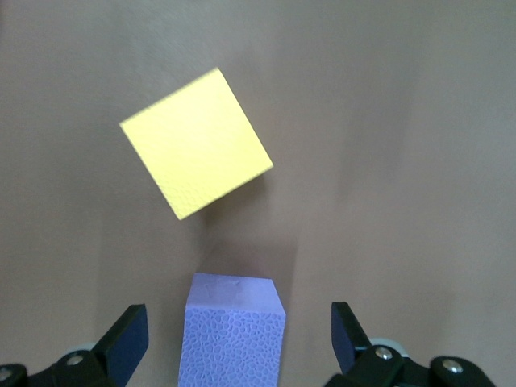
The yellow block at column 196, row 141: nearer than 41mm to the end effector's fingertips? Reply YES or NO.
NO.
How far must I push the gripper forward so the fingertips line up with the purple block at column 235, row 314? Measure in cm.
I'd say 1.4cm.
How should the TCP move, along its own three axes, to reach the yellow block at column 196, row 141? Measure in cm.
It's 2.5cm left, 8.8cm up and 2.1cm forward.
